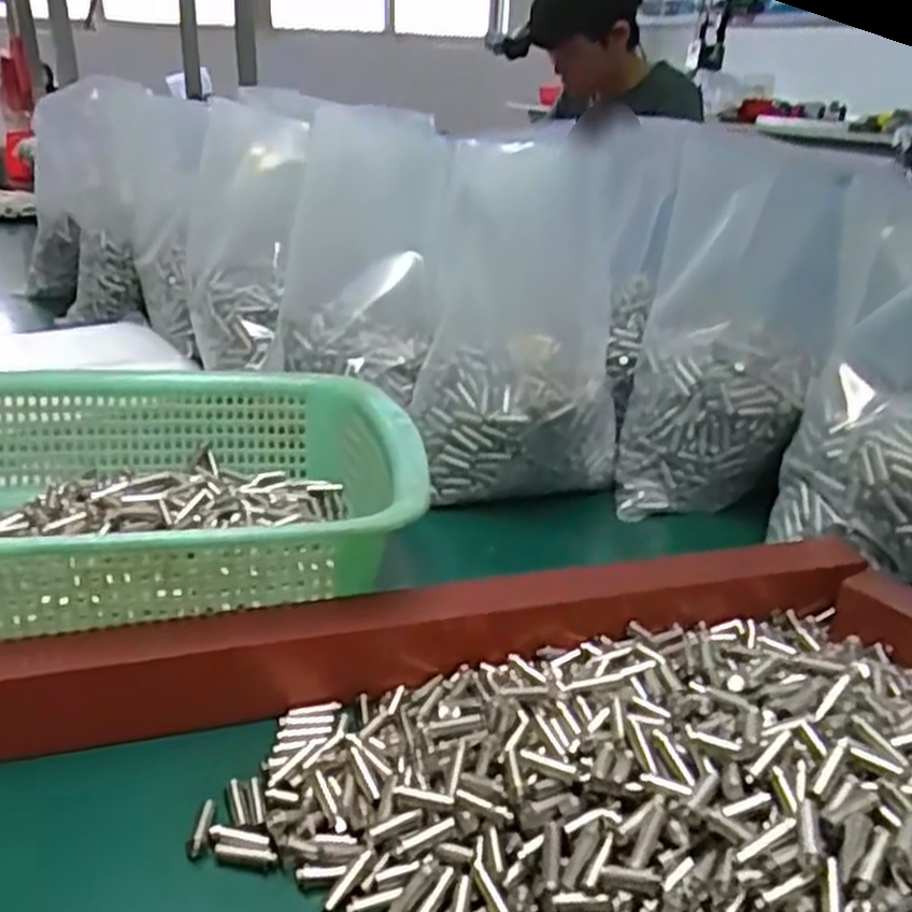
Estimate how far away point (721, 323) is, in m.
0.47
